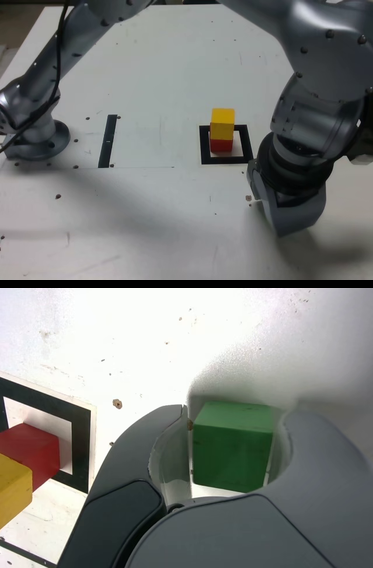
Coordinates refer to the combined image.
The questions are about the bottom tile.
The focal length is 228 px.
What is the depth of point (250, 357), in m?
0.132
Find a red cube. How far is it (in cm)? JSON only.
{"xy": [32, 449], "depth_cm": 18.6}
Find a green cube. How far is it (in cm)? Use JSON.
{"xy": [233, 445], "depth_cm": 11.4}
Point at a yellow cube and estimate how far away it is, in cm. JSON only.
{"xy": [12, 486], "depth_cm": 15.8}
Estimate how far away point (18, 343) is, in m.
0.172
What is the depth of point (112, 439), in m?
0.189
